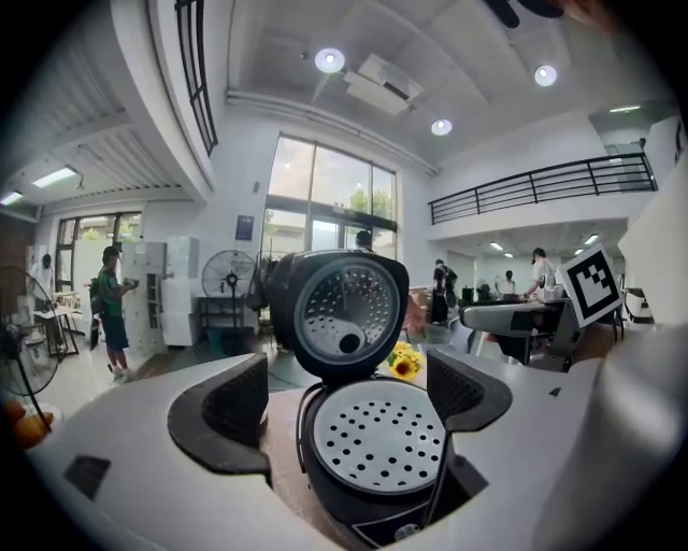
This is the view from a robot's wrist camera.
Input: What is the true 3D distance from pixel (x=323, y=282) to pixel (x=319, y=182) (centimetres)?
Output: 389.6 centimetres
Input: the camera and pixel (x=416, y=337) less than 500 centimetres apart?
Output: yep
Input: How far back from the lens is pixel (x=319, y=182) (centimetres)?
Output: 347.0 centimetres
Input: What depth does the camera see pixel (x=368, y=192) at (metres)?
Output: 4.130 metres
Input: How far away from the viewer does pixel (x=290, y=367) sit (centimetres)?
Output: 180.7 centimetres
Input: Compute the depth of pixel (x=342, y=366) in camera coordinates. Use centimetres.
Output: 31.0 centimetres
